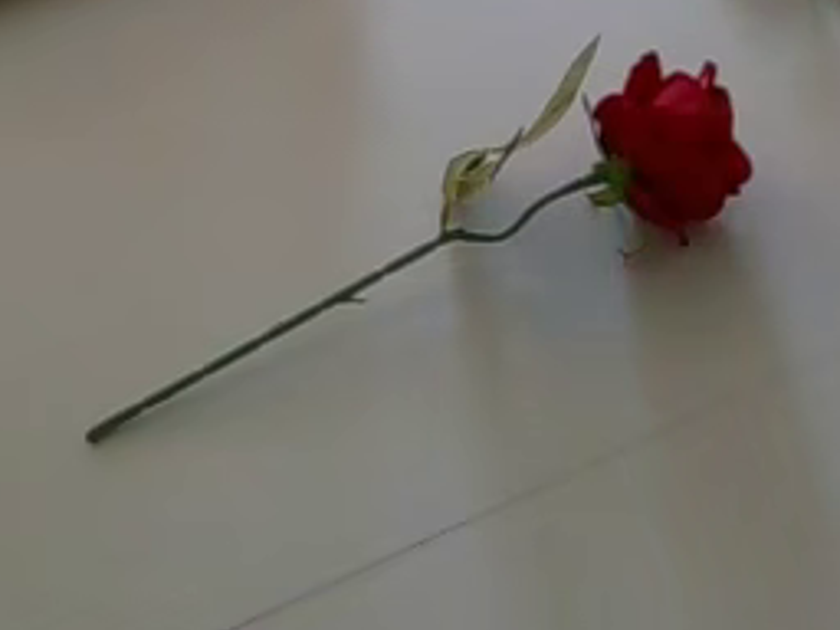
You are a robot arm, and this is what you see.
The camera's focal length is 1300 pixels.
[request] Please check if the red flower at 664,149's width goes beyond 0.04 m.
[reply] yes
